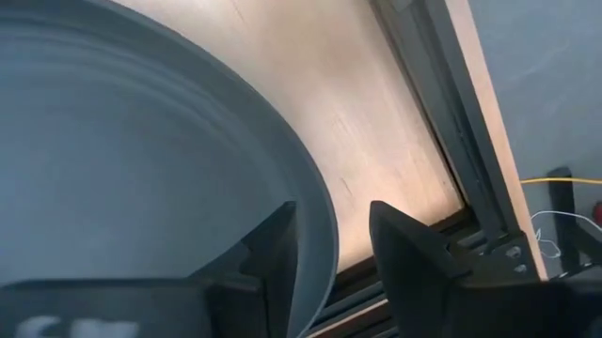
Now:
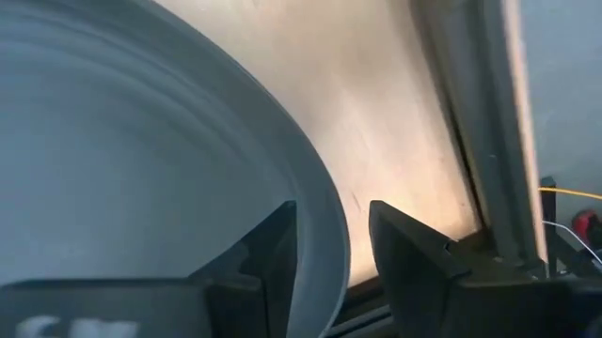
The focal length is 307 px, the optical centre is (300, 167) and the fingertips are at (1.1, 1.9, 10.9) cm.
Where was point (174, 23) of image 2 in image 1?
[168, 35]
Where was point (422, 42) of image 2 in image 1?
[386, 36]
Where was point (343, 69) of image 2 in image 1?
[321, 63]
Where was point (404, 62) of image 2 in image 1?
[374, 55]
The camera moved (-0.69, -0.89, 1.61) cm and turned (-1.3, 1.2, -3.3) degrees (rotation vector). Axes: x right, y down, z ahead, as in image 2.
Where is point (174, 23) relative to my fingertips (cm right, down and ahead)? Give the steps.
Match in image 1: (168, 35)
Lens distortion: small
Corrected for the turn = (168, 35) rotated by (1.3, -1.2, 3.3) degrees = (167, 18)
Disparity in x = 167 - 174 = -7 px, too small to triangulate
Estimated depth ≈ 9.8 cm
Right of the camera = (x - centre x) · depth / focal length = (174 - 300) · 9.8 / 307 = -4.0 cm
Down from the camera = (y - centre y) · depth / focal length = (23 - 167) · 9.8 / 307 = -4.6 cm
From the fingertips = (right, down, depth) - fingertips = (-4.0, -4.6, 9.8) - (1.1, 1.9, 10.9) = (-5.1, -6.5, -1.1) cm
If I closed now, would that point be between the fingertips? no
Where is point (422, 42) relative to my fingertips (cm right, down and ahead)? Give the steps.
Match in image 1: (386, 36)
Lens distortion: small
Corrected for the turn = (386, 36) rotated by (1.3, -1.2, 3.3) degrees = (388, 34)
Disparity in x = 388 - 422 = -34 px
Pixels from centre = 388 - 300 = 88 px
Depth = (focal length · move right - pixels from centre · move ahead) / disparity = (307 · (-0.69) - 88 · 1.61) / (-34) = (-211.83 - 141.68) / (-34) = -353.51 / (-34) = 10.4 cm
Right of the camera = (x - centre x) · depth / focal length = (422 - 300) · 10.4 / 307 = 4.1 cm
Down from the camera = (y - centre y) · depth / focal length = (42 - 167) · 10.4 / 307 = -4.2 cm
From the fingertips = (right, down, depth) - fingertips = (4.1, -4.2, 10.4) - (1.1, 1.9, 10.9) = (3.0, -6.1, -0.5) cm
If I closed now, would that point be between the fingertips? no
